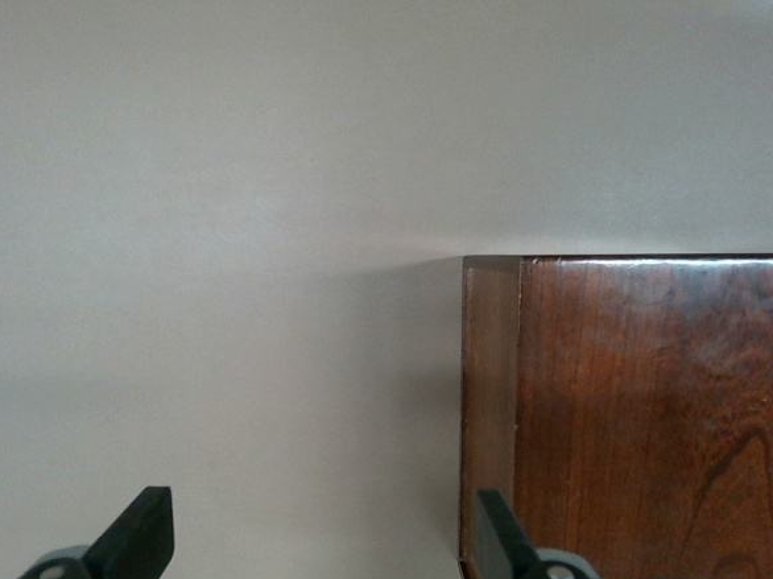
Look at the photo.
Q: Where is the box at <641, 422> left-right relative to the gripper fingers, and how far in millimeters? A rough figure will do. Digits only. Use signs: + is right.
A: 200
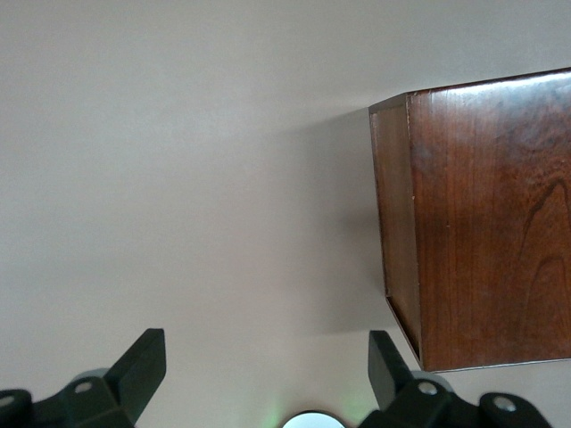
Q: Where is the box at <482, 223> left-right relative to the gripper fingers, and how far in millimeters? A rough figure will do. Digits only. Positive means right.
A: 229
